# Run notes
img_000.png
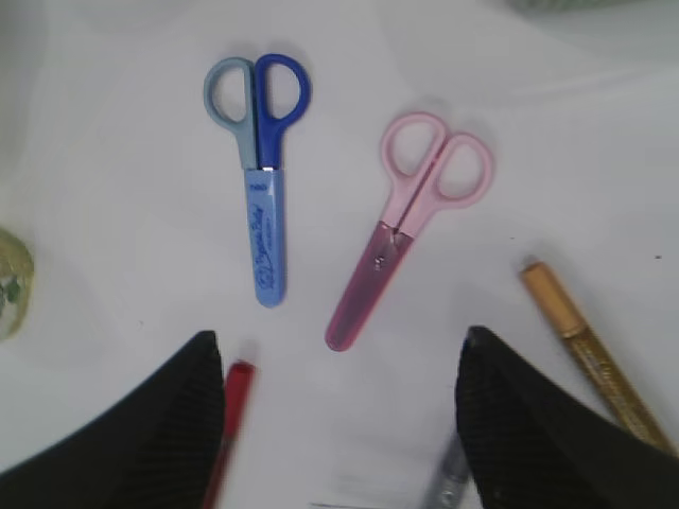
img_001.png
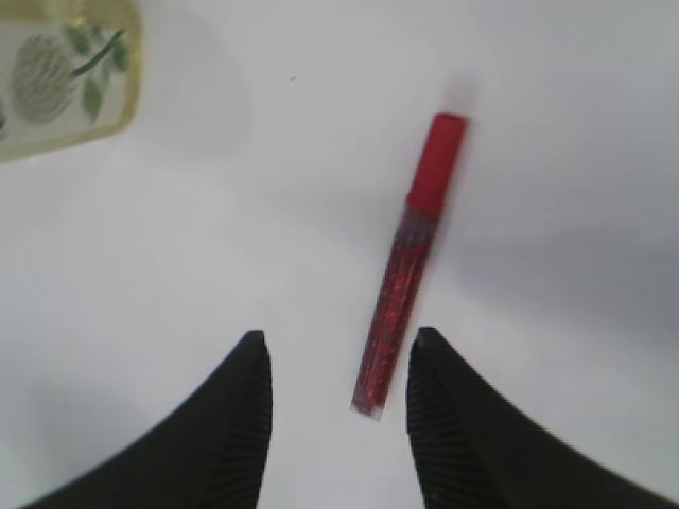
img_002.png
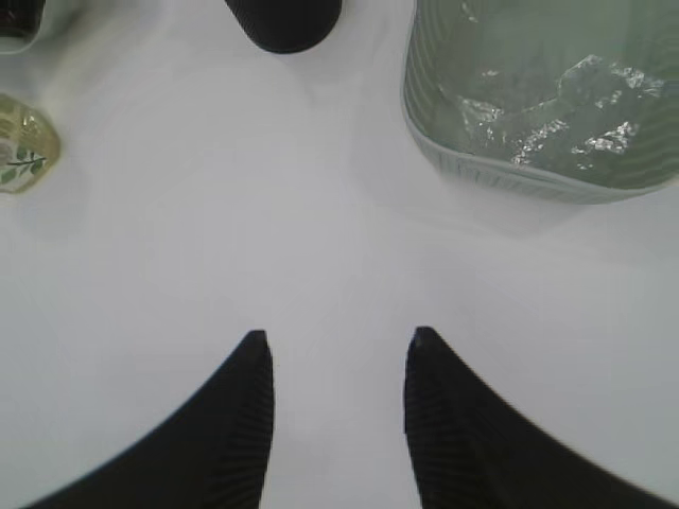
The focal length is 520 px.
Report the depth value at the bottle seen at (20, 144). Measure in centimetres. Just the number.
36.4

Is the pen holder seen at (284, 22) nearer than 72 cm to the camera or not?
yes

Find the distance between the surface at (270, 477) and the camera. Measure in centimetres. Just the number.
34.4

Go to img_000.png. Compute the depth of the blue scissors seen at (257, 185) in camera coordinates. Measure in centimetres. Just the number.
25.6

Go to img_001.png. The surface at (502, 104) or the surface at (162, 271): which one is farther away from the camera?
surface at (162, 271)

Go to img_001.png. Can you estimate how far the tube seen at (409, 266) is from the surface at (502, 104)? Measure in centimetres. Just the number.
6.4

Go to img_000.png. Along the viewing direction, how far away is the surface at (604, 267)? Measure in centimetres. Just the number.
23.1

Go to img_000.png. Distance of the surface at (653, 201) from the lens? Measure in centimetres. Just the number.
22.4

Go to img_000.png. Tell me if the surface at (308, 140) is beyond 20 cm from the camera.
yes

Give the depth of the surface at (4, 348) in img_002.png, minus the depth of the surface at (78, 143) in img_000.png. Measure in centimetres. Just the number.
10.4

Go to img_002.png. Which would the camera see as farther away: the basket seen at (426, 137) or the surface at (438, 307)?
surface at (438, 307)

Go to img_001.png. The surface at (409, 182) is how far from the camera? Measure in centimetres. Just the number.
19.3

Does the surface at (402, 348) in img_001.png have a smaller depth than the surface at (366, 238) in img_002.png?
yes

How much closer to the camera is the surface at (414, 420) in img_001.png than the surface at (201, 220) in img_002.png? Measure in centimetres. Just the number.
26.6

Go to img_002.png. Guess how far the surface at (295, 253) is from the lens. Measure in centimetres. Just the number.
36.1

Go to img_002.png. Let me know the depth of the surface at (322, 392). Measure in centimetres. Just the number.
34.5

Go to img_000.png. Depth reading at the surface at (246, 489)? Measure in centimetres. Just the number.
28.5

